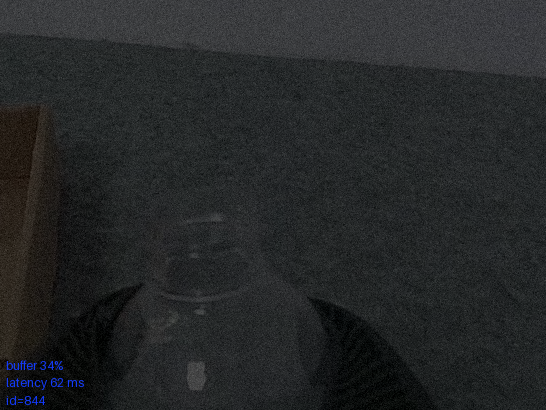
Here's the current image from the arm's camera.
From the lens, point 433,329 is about 27.1cm away.
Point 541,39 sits 39.1cm from the camera.
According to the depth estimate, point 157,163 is 32.2cm from the camera.
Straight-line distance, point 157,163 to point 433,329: 17.0cm.
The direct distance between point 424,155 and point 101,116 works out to 19.8cm.
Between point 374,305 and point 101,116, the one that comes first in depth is point 374,305.
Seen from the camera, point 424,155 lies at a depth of 34.3cm.
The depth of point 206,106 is 35.6cm.
